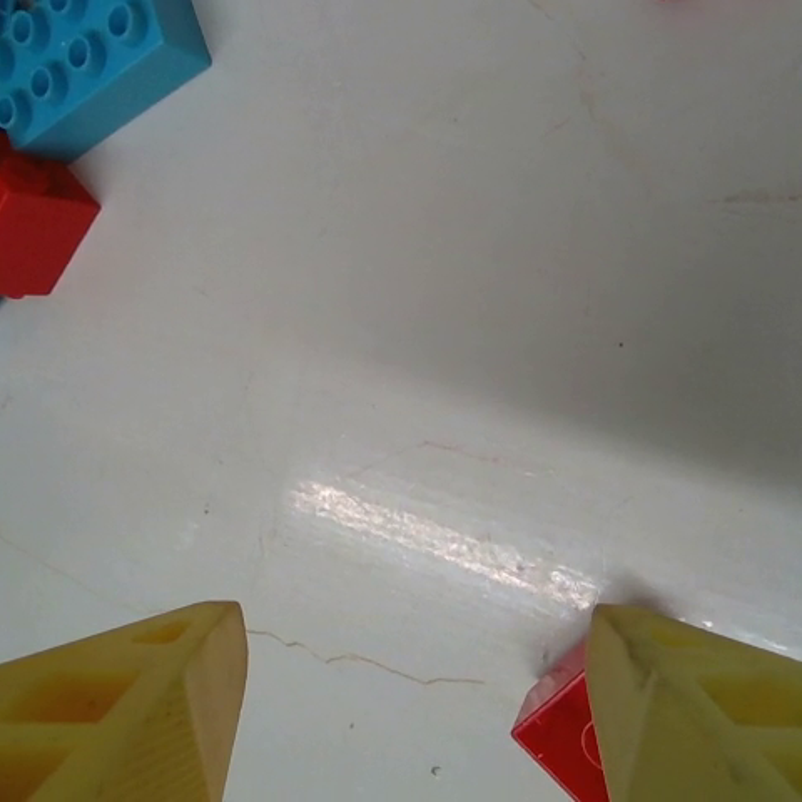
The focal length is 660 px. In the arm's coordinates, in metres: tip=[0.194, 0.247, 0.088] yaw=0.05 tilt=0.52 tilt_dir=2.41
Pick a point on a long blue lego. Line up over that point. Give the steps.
Long blue lego: pixel (74, 67)
Going straight down, the gripper lands at: (531, 507)
Gap right in the image: about -0.119 m
Gap up in the image: about 0.112 m
Image right, in the arm's axes = (cos(yaw), sin(yaw)) = (cos(0.05), sin(0.05)) = (0.999, 0.050)
Image up, in the arm's axes = (-sin(yaw), cos(yaw)) = (-0.050, 0.999)
Move = gap right * image right + gap up * image up = -0.119 * (0.999, 0.050) + 0.112 * (-0.050, 0.999) = (-0.124, 0.106) m
New position = tip + move = (0.194, 0.247) + (-0.124, 0.106) = (0.070, 0.353) m
Length of the move = sqrt((-0.124)^2 + 0.106^2) = 0.163 m
Lined up already (within 0.02 m)? 0.163 >= 0.02, so no
